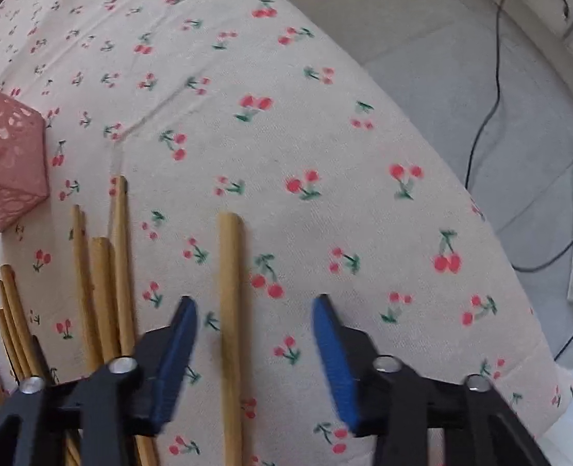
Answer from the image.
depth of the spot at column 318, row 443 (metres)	0.119
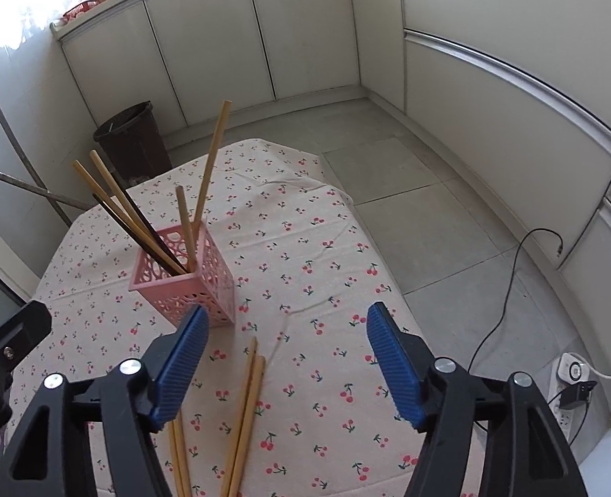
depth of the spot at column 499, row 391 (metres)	0.066
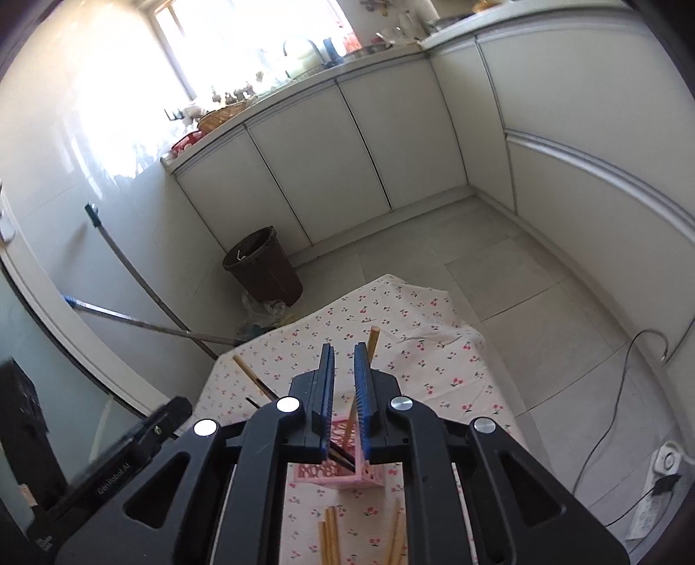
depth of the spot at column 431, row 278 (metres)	0.896
